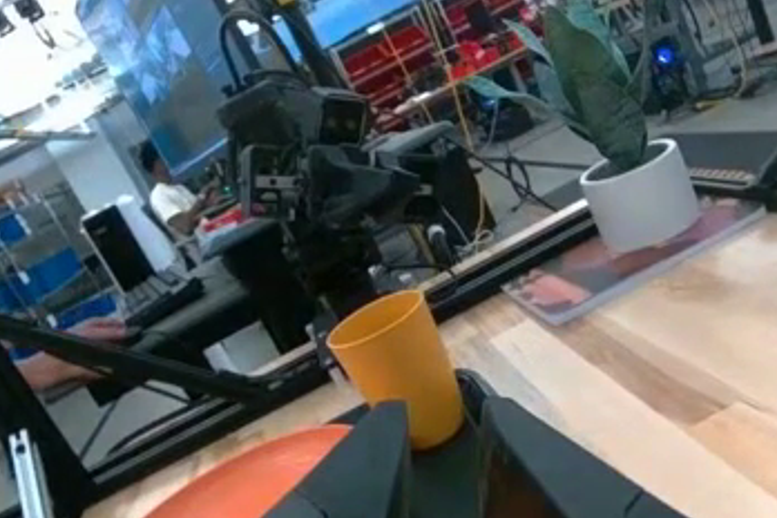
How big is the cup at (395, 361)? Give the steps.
Real span ≈ 12.3 cm
Edge pixels: (367, 304), (436, 442)
Span in the image = sqrt((436 - 367)^2 + (442 - 304)^2) = 154 px
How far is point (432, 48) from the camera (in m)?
4.575
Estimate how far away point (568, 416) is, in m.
0.487
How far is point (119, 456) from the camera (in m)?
0.880
